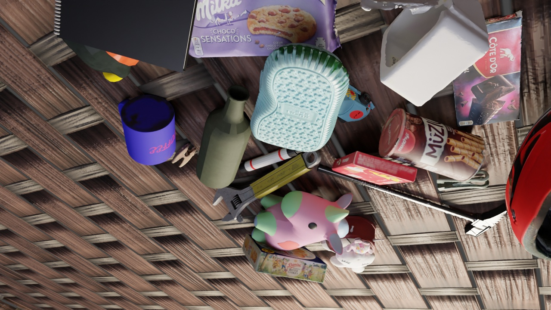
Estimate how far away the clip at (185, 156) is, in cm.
72.4
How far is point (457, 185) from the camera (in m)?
0.612
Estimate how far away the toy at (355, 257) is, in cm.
76.6
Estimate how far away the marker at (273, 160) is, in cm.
67.8
